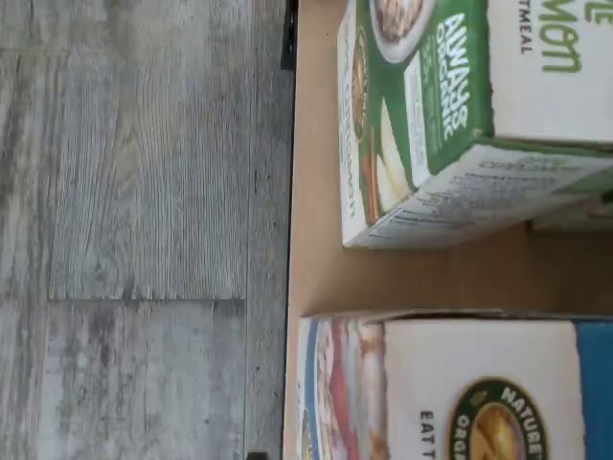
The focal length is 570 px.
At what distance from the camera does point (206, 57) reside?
0.426 metres

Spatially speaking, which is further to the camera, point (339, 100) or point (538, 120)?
point (339, 100)

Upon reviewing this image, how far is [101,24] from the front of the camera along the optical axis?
424mm

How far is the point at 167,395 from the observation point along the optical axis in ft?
1.267

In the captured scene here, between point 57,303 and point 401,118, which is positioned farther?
point 57,303

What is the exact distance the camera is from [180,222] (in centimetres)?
40.5

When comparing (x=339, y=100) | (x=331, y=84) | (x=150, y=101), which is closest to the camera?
(x=339, y=100)

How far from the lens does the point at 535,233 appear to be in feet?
1.113

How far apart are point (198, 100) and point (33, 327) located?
193 mm

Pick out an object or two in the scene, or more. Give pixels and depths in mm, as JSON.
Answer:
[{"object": "tan shelf board", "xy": [316, 241], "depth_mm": 328}]

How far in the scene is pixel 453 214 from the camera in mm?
210

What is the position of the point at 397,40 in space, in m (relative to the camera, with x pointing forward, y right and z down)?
(0.192, 0.027, -0.066)

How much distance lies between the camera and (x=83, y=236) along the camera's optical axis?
39.9cm

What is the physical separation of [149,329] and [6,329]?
9.4cm

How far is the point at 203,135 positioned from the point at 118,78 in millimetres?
74

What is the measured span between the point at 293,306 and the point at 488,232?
0.378 ft

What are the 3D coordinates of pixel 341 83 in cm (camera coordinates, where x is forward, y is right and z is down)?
(31.0, 1.4, -8.4)

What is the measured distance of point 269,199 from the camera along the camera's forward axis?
0.412m
